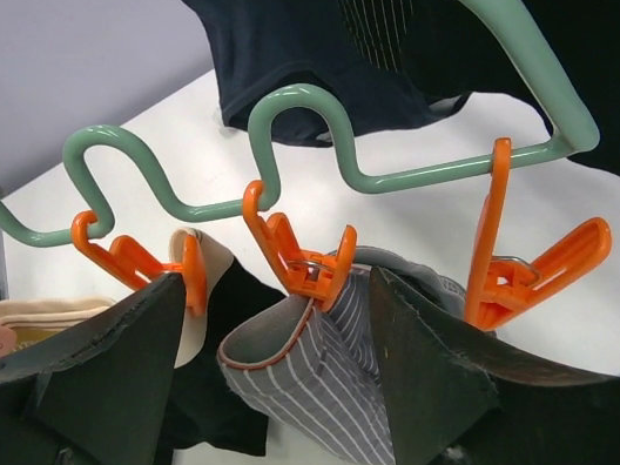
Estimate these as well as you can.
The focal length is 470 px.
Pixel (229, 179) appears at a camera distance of 55.0 centimeters.
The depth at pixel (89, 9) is 57.2 centimeters.
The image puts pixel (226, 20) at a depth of 27.3 centimeters.
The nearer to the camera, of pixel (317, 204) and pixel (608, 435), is pixel (608, 435).
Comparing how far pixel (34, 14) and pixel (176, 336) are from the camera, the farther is pixel (34, 14).
